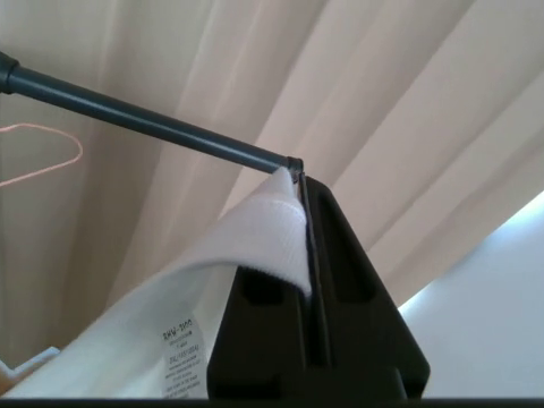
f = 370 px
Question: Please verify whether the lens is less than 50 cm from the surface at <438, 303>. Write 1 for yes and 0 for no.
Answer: 0

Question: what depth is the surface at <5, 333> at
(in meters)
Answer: 1.059

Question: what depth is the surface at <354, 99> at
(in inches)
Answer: 22.2

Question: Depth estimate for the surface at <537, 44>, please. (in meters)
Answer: 0.504

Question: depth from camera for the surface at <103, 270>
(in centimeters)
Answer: 86.7

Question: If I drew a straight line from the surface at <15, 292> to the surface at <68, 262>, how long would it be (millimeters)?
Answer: 212

